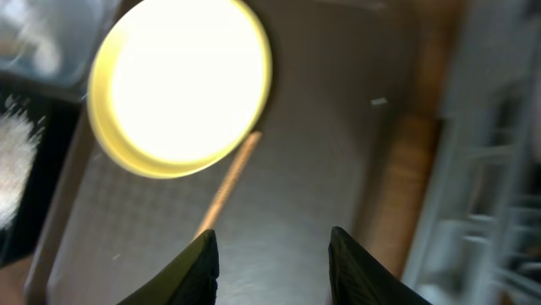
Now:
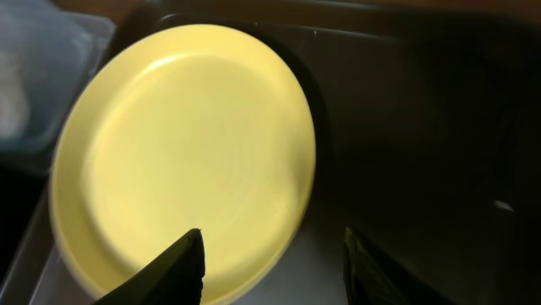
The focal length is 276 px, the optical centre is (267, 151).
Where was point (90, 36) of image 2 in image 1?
out of view
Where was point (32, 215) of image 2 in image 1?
[75, 129]
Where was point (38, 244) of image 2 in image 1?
[81, 149]
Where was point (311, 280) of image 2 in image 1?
[265, 154]
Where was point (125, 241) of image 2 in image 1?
[144, 142]
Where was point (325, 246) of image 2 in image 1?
[274, 134]
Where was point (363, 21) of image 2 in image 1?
out of view
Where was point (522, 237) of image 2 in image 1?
[384, 119]
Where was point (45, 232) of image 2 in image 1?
[85, 141]
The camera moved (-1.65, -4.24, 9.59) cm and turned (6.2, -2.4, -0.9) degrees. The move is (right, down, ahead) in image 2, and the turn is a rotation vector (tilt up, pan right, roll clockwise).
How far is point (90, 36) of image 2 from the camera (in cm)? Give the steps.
Same point in image 1: out of view, so can't triangulate
Depth by eye ≈ 23.9 cm
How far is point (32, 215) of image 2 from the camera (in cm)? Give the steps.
Same point in image 1: (75, 129)
Lens distortion: small
With the camera's turn undone = (75, 129) rotated by (-6.2, 2.4, 0.9) degrees = (92, 156)
Disparity in x = 92 - 32 = 60 px
Pixels from centre = 92 - 267 = -175 px
Depth = (focal length * move right - pixels from centre * move ahead) / disparity = (276 * (-1.65) - (-175) * 9.59) / 60 = (-455.4 - (-1678.25)) / 60 = 1222.85 / 60 = 20.4 cm
